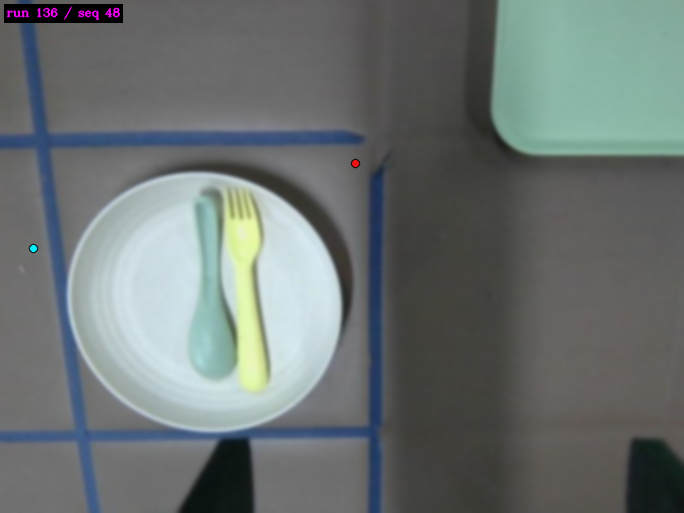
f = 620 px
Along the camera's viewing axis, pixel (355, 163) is 46.0 cm out.
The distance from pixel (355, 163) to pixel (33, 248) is 26.1 cm.
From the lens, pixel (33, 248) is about 50.0 cm away.
